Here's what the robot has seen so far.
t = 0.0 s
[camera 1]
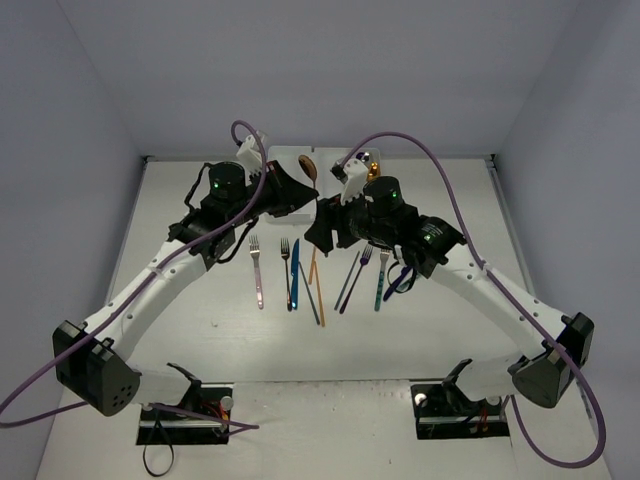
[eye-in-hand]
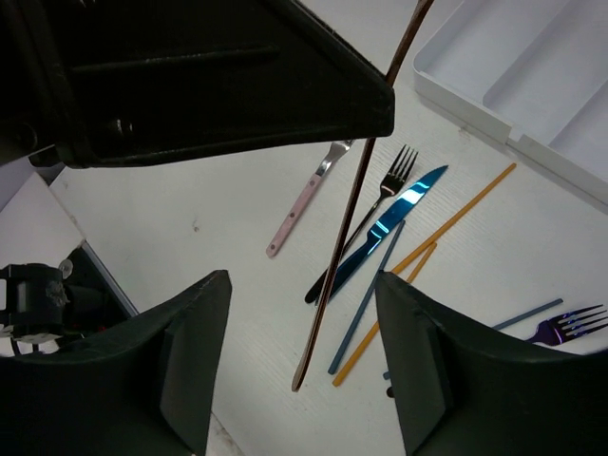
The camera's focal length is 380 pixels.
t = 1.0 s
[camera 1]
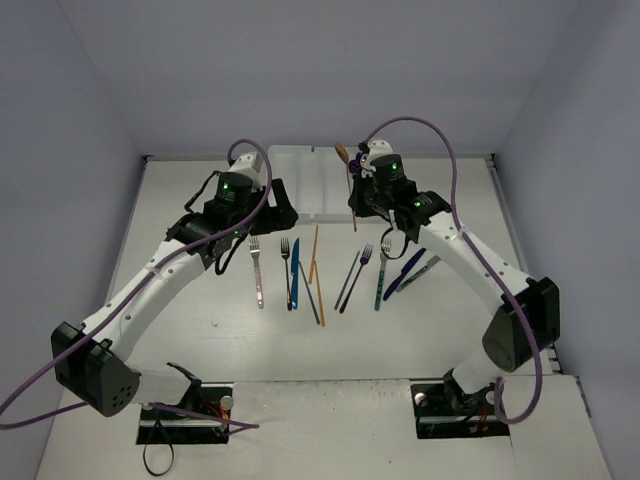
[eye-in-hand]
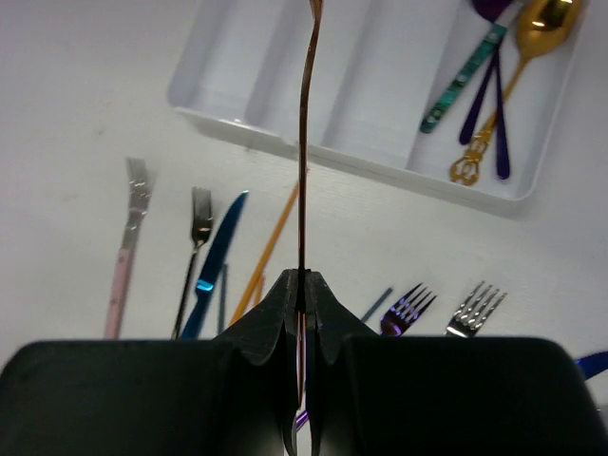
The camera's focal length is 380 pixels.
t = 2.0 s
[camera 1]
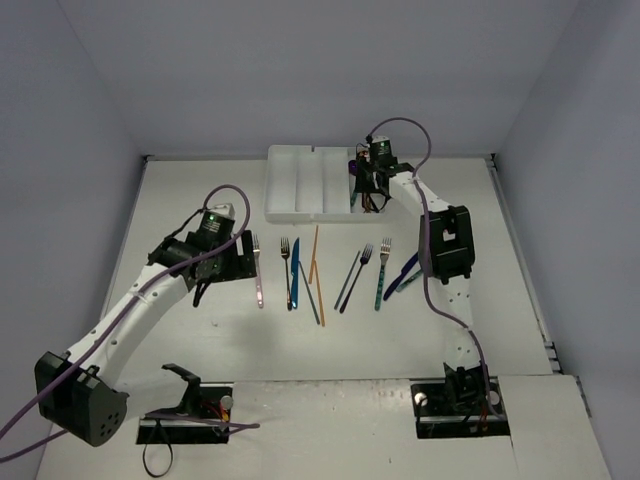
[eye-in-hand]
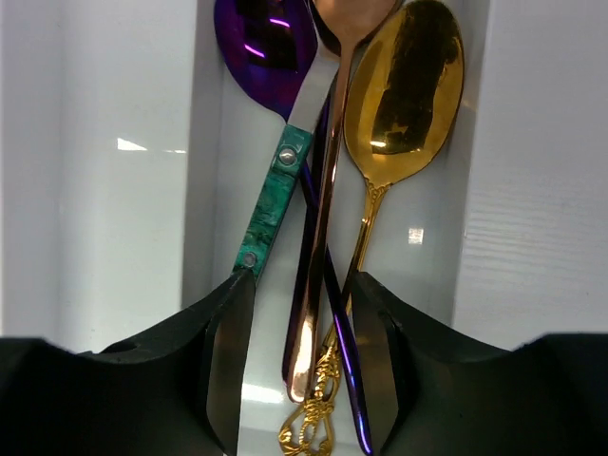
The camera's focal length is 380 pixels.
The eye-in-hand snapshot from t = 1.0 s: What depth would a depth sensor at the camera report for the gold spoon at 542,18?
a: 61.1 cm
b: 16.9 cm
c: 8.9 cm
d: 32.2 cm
d: 32.2 cm
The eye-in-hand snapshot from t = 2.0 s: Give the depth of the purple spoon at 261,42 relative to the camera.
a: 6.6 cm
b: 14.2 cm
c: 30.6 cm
b: 14.2 cm
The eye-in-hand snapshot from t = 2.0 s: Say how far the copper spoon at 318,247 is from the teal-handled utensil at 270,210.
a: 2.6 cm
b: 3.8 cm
a: 2.6 cm
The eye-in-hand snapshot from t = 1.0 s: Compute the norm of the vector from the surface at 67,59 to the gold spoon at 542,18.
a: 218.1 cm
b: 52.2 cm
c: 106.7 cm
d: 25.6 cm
b: 52.2 cm
